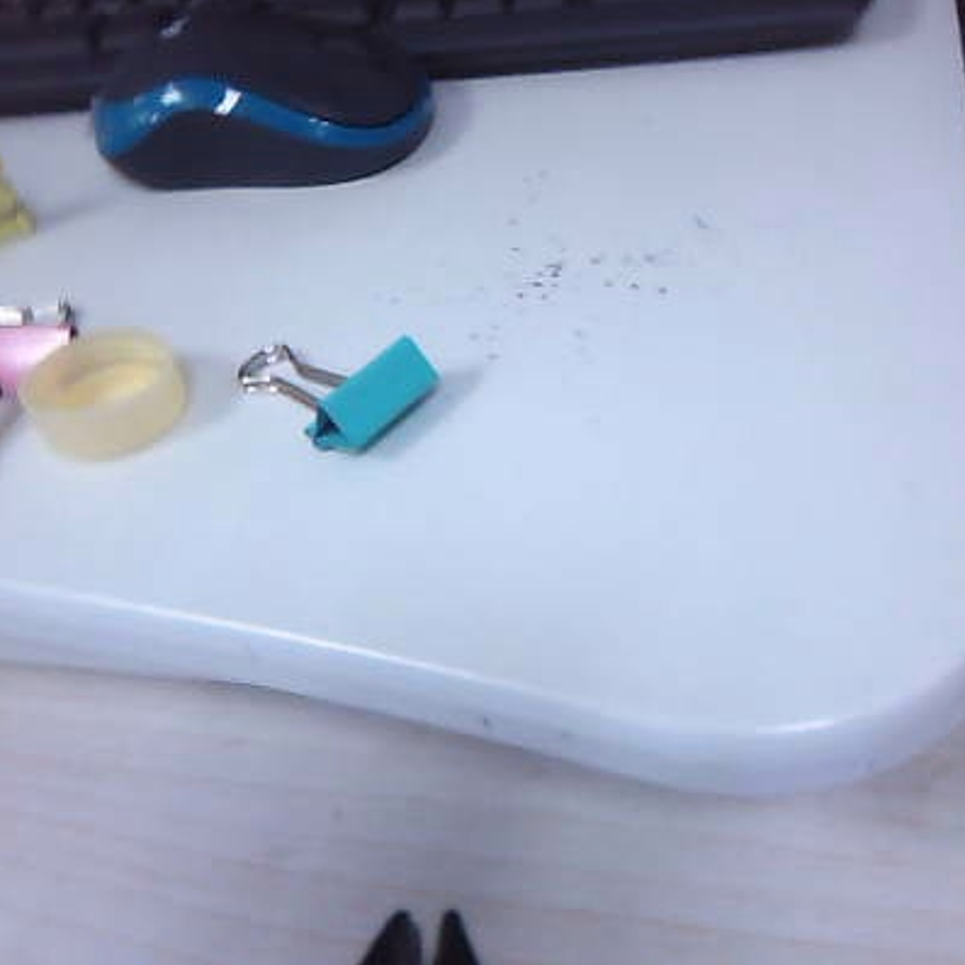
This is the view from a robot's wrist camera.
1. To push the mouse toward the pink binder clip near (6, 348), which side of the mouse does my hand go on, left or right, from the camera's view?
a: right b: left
a
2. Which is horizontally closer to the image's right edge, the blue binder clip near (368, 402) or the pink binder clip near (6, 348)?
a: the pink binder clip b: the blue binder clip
b
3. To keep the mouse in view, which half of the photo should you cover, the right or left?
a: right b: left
a
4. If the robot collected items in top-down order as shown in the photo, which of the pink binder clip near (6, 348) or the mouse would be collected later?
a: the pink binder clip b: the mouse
a
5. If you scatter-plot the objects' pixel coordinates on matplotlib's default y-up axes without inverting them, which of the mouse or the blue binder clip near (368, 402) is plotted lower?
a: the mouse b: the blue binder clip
a
